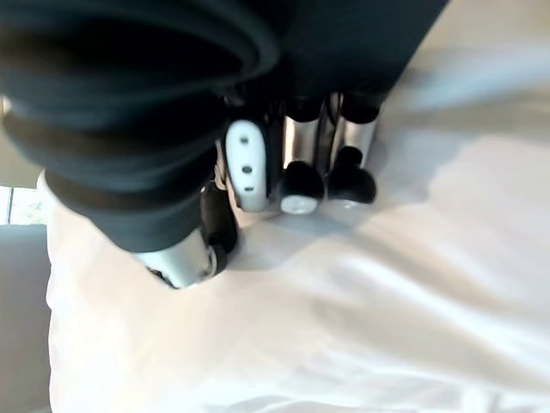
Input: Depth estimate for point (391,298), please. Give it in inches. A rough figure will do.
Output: Looks like 5 inches.
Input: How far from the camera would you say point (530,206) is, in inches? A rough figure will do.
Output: The depth is 4 inches.
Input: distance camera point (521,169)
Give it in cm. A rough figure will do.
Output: Roughly 11 centimetres.
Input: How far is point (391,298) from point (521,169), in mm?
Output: ~75 millimetres
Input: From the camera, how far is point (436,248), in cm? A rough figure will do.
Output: That's 12 centimetres.
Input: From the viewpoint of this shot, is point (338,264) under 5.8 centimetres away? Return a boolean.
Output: false
